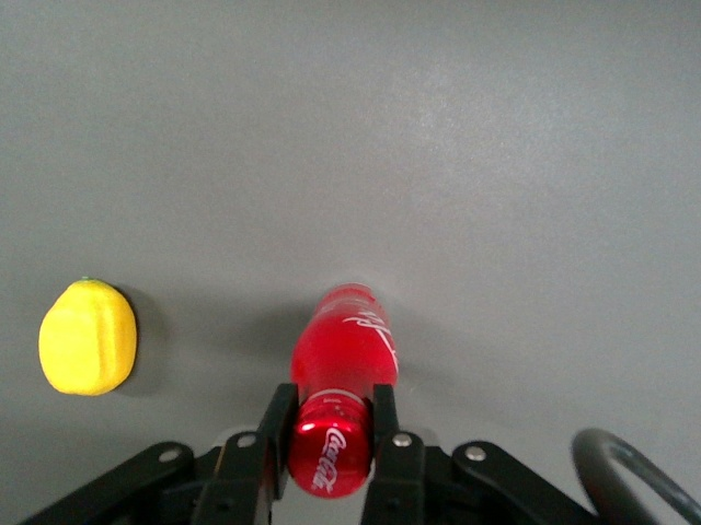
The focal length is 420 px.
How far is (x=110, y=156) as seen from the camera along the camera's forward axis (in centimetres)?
29.3

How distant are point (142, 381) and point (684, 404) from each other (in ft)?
1.318

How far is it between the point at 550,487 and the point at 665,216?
0.283 m

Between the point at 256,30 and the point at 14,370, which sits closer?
the point at 256,30

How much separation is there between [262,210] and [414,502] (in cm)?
24.4

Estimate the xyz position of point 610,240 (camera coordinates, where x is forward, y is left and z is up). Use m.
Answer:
(0.297, -0.181, 0.016)

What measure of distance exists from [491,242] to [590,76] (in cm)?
13.1

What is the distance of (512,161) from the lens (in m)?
0.291

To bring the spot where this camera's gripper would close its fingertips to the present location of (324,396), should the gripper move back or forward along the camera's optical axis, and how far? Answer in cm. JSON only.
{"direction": "back", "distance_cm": 2.2}

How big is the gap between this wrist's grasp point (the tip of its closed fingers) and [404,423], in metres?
0.178

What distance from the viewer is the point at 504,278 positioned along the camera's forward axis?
301 mm

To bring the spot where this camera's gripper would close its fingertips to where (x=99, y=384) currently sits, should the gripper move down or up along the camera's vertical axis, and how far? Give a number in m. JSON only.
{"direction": "down", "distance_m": 0.027}

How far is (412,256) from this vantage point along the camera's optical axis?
0.982 ft

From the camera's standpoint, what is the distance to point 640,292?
11.86 inches

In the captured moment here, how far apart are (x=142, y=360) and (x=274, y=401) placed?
0.219 meters

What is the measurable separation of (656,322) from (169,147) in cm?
37.0

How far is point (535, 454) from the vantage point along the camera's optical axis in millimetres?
315

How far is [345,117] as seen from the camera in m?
0.289

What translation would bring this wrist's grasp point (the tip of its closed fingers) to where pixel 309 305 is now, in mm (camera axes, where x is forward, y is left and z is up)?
(149, 24, 22)

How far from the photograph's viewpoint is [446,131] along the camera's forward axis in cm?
28.9

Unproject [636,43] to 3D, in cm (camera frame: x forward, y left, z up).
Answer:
(28.2, -19.0, 14.9)

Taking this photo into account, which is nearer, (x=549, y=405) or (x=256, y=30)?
(x=256, y=30)

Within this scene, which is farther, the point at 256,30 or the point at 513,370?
the point at 513,370

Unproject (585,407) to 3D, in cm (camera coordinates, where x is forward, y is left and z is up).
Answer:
(31.1, -17.1, -10.8)

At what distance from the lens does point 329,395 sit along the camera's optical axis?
13.3 cm
